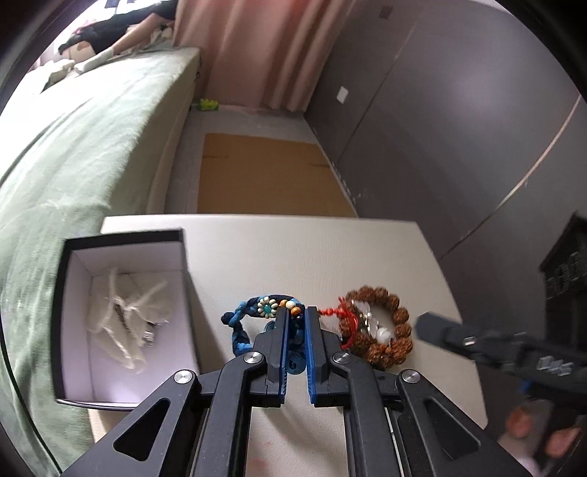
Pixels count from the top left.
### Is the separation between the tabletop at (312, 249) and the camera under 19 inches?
yes

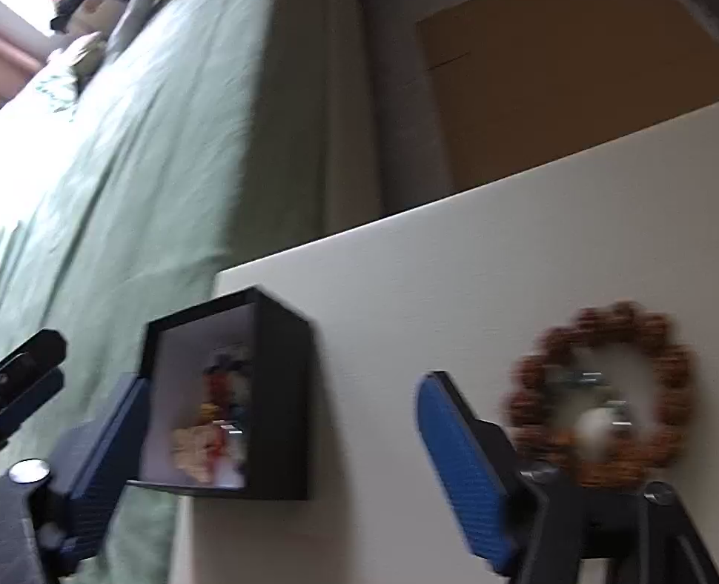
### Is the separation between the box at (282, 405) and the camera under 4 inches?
no

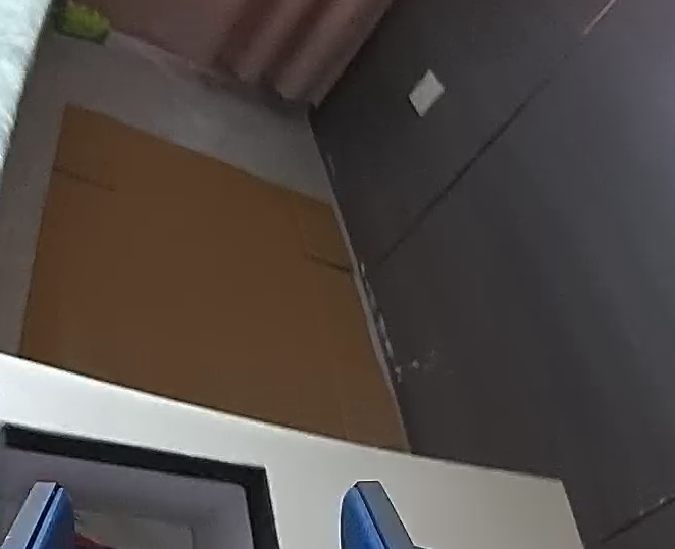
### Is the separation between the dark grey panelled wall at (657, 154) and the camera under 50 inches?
yes

